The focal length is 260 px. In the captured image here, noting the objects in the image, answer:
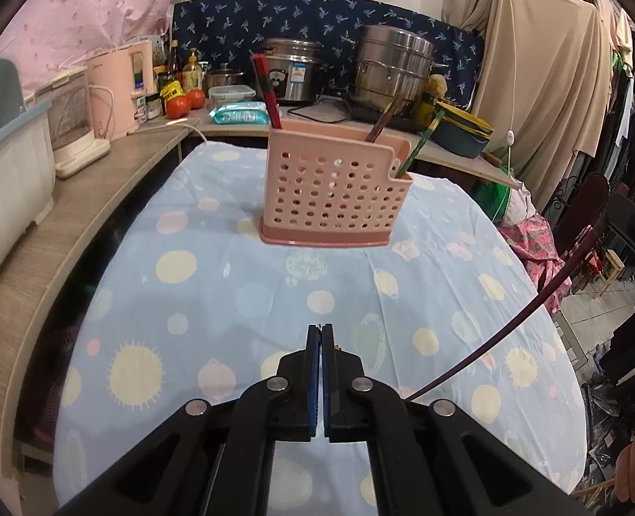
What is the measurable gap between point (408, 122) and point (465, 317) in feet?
2.469

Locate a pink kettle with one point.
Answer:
(121, 90)

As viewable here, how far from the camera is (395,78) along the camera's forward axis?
0.682 meters

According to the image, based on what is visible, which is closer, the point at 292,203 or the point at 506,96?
the point at 292,203

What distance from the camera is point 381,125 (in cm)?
30.0

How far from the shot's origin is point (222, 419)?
0.210ft

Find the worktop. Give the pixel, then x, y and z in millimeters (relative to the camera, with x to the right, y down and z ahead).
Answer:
(234, 294), at (-89, 39, 273)

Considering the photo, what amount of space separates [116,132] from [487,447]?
0.768 metres

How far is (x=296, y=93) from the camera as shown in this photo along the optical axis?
803 millimetres

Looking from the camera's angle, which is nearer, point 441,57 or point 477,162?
point 477,162

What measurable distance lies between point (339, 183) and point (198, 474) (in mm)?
288

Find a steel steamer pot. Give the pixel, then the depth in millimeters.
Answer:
(393,67), 653 millimeters

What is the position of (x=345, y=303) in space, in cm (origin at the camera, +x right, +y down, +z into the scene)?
(3.1, 5.1, 28.9)

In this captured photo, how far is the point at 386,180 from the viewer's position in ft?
0.982

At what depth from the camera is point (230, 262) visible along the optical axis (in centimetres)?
30.1

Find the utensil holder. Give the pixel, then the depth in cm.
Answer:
(335, 191), 29.8 cm

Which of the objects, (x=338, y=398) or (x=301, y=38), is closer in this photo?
(x=338, y=398)

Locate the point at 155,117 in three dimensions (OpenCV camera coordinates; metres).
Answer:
(-0.547, -0.478, 0.672)

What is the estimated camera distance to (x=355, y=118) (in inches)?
31.69

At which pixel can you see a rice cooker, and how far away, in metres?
(292,78), 0.752 metres

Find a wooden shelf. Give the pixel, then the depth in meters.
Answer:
[119,174], 0.343 meters

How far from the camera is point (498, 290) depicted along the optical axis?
0.344 meters

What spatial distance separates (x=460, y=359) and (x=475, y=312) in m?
0.083
